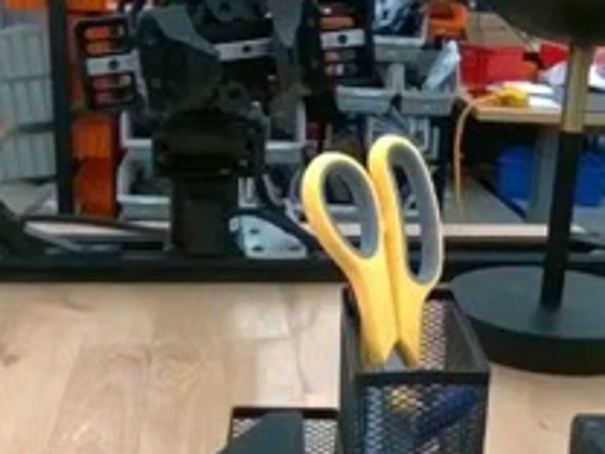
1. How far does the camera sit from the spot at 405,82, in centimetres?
The depth is 229.3 cm.
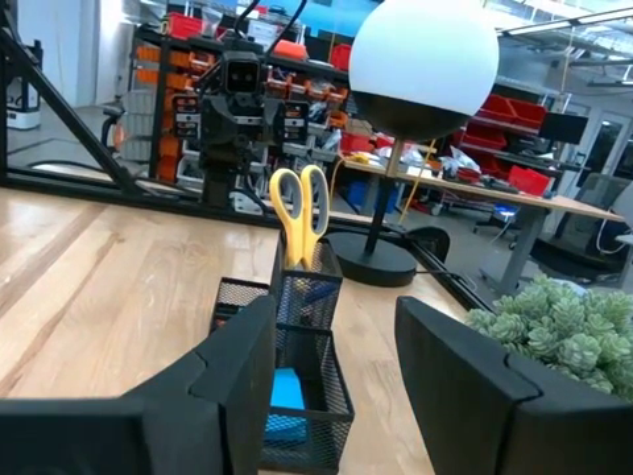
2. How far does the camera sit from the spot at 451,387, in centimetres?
The depth is 7.6 cm.
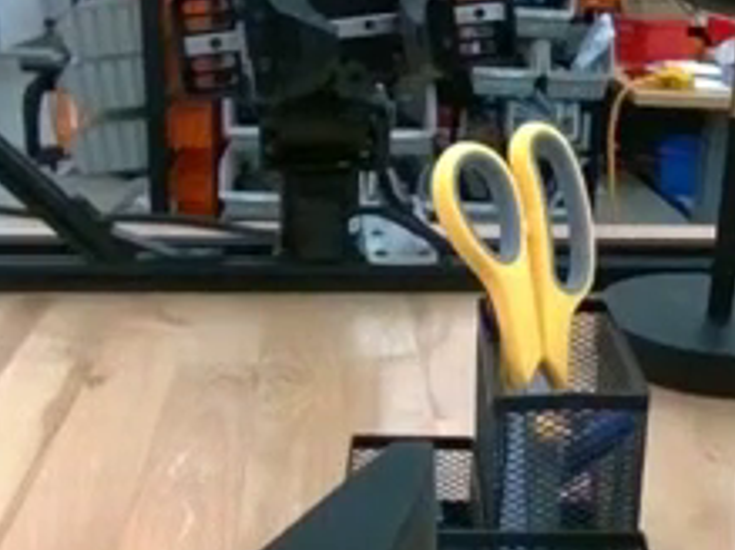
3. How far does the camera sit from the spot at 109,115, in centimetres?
The depth is 281.5 cm.
